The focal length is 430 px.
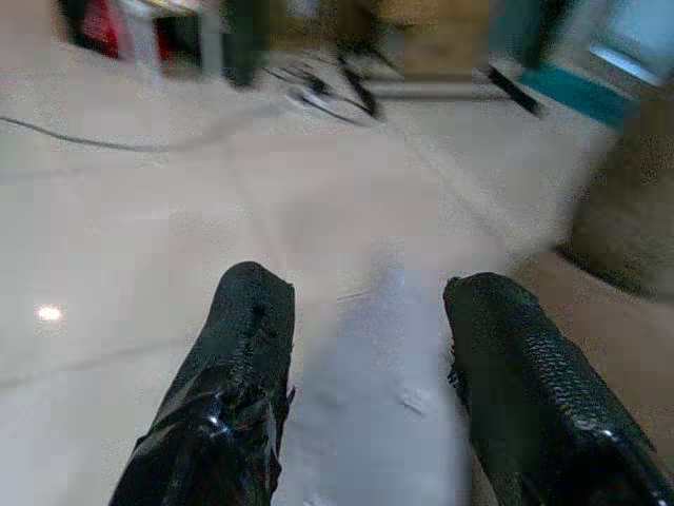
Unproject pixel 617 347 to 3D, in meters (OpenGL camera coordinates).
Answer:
(0.244, -0.085, -0.375)

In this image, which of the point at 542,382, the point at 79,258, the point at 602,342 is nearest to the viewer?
the point at 542,382

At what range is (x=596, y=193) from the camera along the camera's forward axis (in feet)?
1.37

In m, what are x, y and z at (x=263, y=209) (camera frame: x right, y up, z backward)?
(-0.172, 0.094, -0.988)

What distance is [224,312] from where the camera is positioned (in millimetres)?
73

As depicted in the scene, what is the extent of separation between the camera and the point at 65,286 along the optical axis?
81.1 centimetres

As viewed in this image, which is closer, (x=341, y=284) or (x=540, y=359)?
(x=540, y=359)

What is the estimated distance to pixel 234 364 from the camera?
0.06m

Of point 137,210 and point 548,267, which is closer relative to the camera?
point 548,267

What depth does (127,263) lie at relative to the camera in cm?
85.1

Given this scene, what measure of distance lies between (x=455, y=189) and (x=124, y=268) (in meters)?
0.81

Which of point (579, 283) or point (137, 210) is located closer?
point (579, 283)

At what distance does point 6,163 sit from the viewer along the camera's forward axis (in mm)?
994

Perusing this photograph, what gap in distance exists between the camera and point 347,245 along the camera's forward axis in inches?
36.95

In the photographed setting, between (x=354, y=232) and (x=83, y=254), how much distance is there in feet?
1.83

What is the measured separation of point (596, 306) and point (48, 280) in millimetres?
896

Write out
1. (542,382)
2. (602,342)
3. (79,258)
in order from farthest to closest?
(79,258)
(602,342)
(542,382)

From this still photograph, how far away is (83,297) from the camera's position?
2.618 ft

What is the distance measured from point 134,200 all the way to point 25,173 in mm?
269

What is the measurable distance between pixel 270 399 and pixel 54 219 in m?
1.03

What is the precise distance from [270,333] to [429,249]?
91.1cm

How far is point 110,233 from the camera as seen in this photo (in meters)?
0.89

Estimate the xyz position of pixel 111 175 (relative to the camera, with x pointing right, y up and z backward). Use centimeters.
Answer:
(-53.6, 17.5, -100.6)
